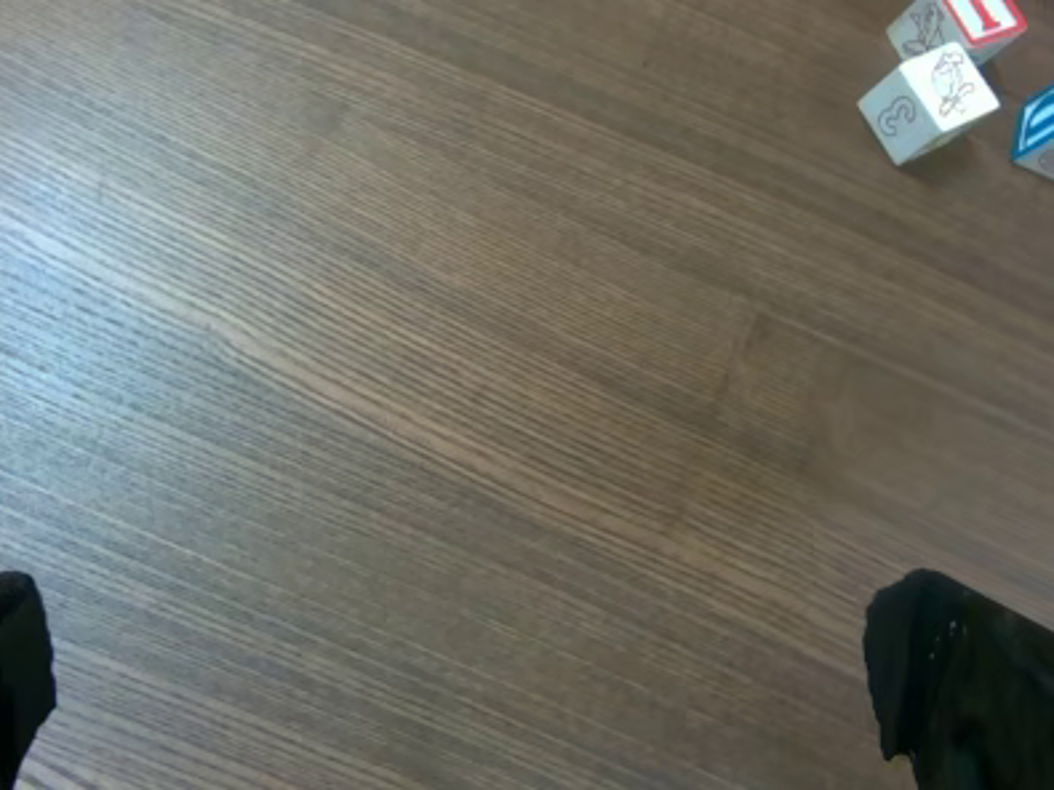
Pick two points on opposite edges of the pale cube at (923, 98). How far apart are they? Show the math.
Real size ≈ 3.2 cm
Opposite edges: (902, 66), (951, 139)
Size in pixels = √((951 − 902)² + (139 − 66)²) = 88 px
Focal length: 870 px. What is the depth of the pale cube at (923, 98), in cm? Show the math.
Depth = focal length × real size / size in pixels = 870 × 3.2 / 88 = 31.6 cm
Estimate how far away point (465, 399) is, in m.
0.282
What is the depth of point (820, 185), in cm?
32.8
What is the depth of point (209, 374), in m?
0.271
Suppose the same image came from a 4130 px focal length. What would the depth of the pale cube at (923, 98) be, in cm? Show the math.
Depth = focal length × real size / size in pixels = 4130 × 3.2 / 88 = 150.2 cm
